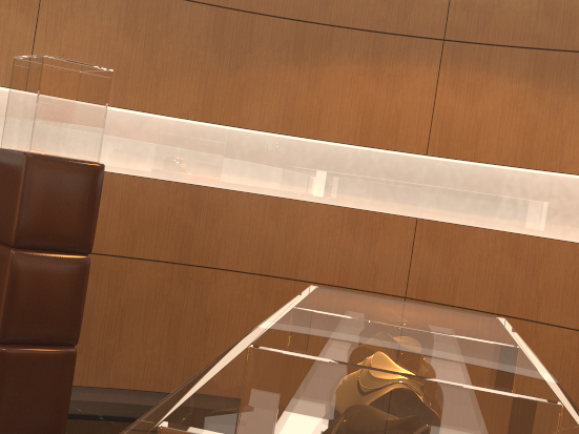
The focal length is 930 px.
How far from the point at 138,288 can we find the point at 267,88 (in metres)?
1.52

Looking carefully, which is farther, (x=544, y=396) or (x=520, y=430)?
(x=544, y=396)

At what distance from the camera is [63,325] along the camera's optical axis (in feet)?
15.7

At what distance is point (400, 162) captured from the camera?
6.05 meters

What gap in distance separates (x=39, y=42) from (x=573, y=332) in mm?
3622

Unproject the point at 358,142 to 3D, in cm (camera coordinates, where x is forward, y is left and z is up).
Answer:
(605, -45, 48)

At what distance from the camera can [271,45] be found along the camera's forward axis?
19.6 feet

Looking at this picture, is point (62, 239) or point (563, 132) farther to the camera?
point (563, 132)

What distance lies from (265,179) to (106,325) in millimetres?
1371

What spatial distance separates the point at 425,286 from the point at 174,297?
5.23ft

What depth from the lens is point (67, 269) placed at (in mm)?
4770

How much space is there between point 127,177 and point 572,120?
108 inches

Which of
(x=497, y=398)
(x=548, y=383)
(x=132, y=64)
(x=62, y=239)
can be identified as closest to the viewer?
(x=497, y=398)

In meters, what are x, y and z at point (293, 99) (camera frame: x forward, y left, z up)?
(6.02, -0.03, 0.76)

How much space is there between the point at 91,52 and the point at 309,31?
4.64ft

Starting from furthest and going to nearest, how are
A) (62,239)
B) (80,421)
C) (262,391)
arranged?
(80,421), (62,239), (262,391)

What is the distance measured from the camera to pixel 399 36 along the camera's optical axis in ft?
19.8

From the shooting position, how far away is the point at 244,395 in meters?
1.31

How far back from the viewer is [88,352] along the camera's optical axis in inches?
227

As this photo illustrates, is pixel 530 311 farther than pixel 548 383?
Yes

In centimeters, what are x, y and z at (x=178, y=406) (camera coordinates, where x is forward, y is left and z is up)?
(119, 14, -24)

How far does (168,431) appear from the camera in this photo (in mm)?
1068

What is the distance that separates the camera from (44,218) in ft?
15.3
